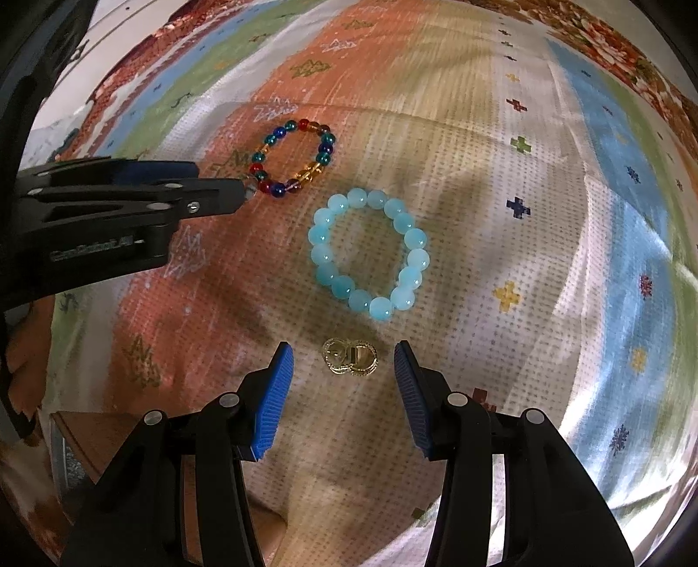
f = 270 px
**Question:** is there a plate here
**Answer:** no

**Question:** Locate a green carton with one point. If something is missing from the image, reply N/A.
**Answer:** N/A

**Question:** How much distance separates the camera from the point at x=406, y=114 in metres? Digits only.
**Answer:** 0.16

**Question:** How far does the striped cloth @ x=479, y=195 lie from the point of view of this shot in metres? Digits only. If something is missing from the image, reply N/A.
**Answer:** 0.14

